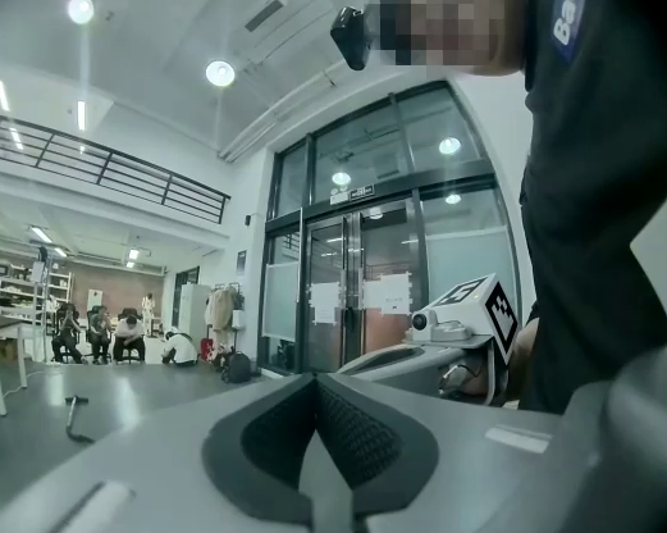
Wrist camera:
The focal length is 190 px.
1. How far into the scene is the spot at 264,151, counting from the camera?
around 10.3 feet
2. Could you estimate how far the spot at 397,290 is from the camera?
around 6.0 feet
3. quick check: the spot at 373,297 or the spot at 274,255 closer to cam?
the spot at 373,297
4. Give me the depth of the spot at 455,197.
around 5.6 feet
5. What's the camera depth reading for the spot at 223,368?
around 7.1 feet
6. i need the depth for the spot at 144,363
around 6.3 feet
